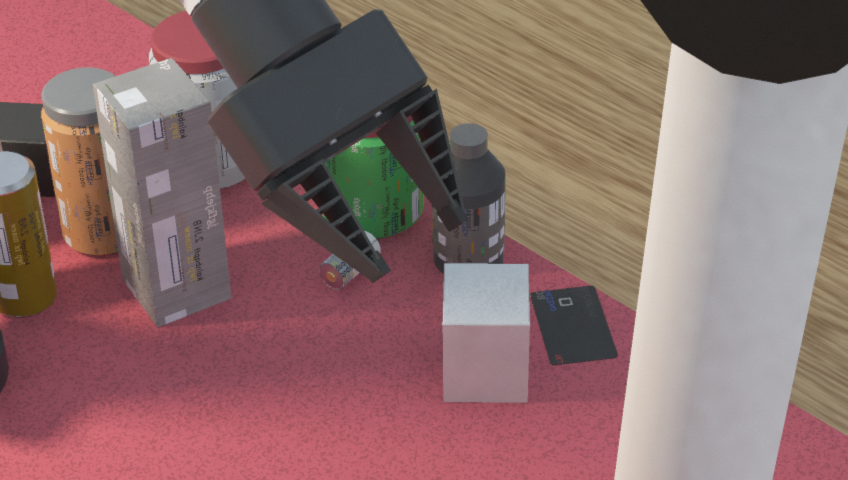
Question: What distance is the bottle @ (478,202) from the camera at?
A. 1.5 m B. 2.7 m
Answer: A. 1.5 m

Question: Distance between the card @ (573,325) and the box @ (164,190) please
A. 0.3 m B. 0.6 m
Answer: A. 0.3 m

Question: What's the depth to the jar @ (78,160)?
A. 1.5 m B. 1.0 m
Answer: A. 1.5 m

Question: How far does the camera sit from the card @ (573,325)?
A. 1.5 m B. 3.0 m
Answer: A. 1.5 m

Question: Given the spot at pixel (573,259) and the spot at pixel (171,238), return the one closer to the camera.
A. the spot at pixel (573,259) B. the spot at pixel (171,238)
Answer: B. the spot at pixel (171,238)

